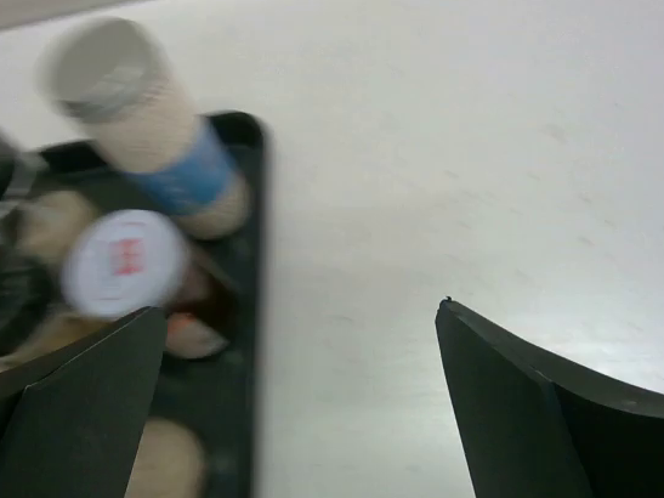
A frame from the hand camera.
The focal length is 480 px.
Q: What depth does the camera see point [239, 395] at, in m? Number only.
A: 0.302
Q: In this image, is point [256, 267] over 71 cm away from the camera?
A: no
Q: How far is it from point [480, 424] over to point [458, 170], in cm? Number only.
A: 25.6
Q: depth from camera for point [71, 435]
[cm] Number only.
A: 9.0
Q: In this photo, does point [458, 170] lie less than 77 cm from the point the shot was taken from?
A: yes
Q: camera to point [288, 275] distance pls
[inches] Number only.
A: 13.2
